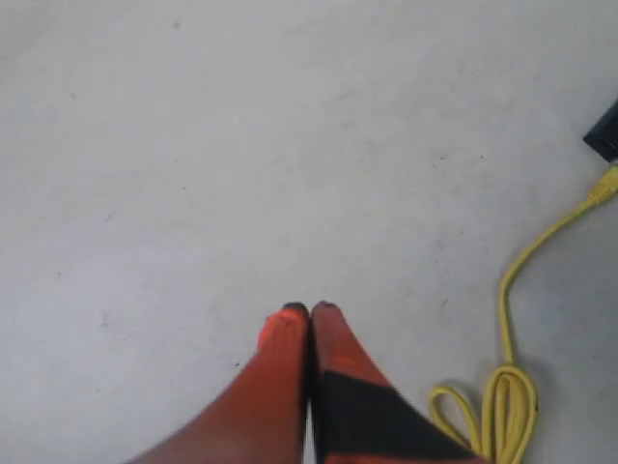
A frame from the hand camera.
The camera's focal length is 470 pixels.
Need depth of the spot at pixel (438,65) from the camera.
about 12.5 inches
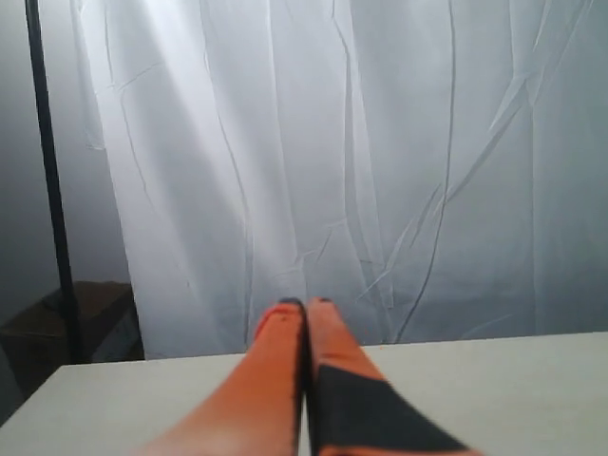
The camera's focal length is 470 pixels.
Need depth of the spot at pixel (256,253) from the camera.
about 32.7 inches
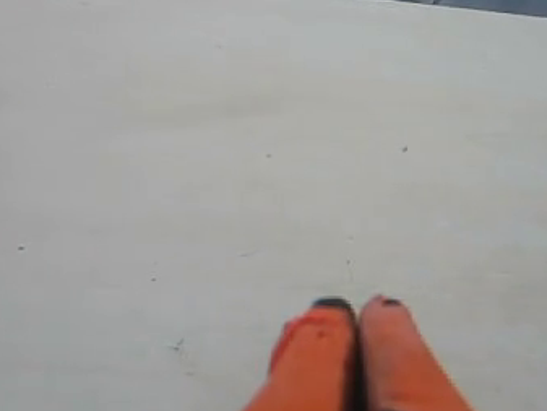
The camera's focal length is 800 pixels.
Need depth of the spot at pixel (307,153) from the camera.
about 18.4 inches
